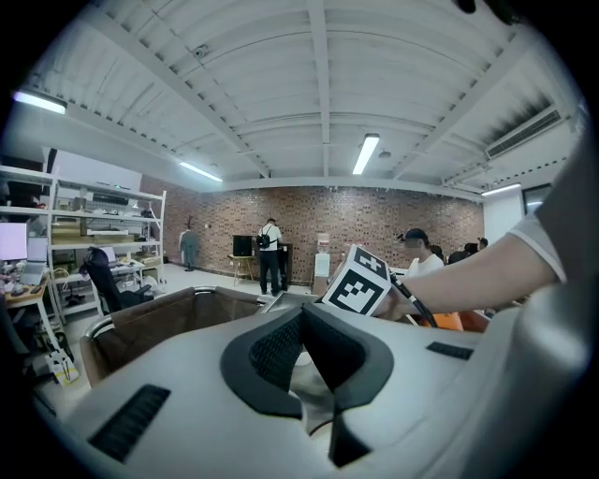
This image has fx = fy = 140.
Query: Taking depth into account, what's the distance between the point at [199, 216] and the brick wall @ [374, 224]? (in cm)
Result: 486.6 cm
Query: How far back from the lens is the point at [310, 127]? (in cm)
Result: 185.6 cm
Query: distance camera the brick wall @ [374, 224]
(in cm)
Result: 308.0 cm
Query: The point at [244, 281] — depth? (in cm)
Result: 322.1 cm
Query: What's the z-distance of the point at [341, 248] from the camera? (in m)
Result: 3.188 m
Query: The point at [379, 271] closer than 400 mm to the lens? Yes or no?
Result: yes
